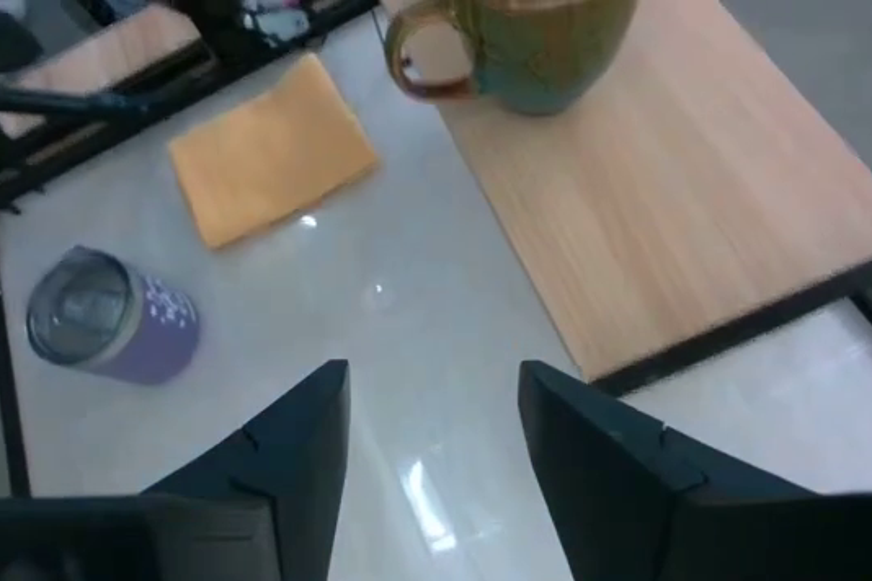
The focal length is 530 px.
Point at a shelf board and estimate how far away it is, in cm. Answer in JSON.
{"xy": [694, 180], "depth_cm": 31.6}
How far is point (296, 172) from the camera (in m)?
0.54
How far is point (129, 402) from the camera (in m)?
0.52
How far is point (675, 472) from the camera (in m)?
0.06
